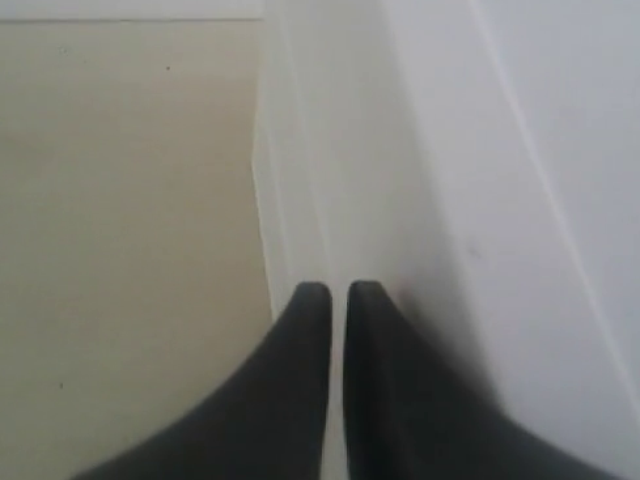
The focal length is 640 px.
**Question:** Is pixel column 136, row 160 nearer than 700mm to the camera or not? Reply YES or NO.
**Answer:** YES

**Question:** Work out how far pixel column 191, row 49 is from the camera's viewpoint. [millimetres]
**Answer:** 419

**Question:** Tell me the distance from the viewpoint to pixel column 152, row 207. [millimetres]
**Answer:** 364

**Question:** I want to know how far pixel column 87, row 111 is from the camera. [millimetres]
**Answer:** 389

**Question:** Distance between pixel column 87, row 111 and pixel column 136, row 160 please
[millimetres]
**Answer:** 47

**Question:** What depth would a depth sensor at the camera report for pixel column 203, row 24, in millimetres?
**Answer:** 429

